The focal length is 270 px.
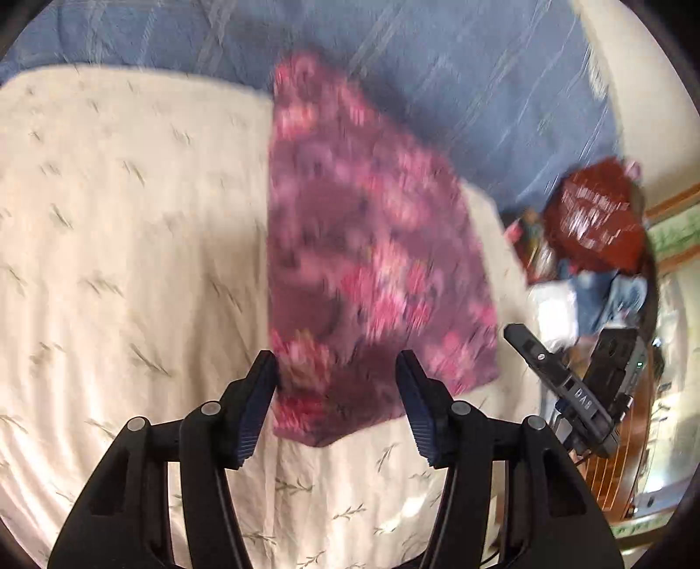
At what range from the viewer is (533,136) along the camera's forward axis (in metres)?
0.29

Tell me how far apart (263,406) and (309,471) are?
81 mm

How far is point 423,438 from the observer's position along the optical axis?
7.5 cm

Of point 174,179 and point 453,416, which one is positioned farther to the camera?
point 174,179

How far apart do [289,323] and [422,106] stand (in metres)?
0.29

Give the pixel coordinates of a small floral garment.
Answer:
[372,245]

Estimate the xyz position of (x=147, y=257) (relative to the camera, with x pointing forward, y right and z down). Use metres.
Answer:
(0.108, -0.096, -0.017)

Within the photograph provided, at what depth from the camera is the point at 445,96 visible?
23.7cm

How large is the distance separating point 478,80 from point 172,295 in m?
0.36

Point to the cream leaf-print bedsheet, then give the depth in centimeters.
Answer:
(131, 219), 10.4 centimeters

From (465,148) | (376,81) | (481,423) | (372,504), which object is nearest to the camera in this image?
(481,423)

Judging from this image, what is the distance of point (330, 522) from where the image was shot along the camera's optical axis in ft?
0.44

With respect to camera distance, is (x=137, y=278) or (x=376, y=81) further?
(x=376, y=81)

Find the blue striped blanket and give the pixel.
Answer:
(438, 66)

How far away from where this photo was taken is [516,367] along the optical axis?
0.30 meters

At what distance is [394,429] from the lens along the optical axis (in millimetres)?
174

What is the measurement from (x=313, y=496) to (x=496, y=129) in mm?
454

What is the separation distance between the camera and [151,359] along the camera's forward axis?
4.02 inches

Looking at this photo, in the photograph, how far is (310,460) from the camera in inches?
5.48

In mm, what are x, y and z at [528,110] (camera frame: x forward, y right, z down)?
(247, 265, -257)
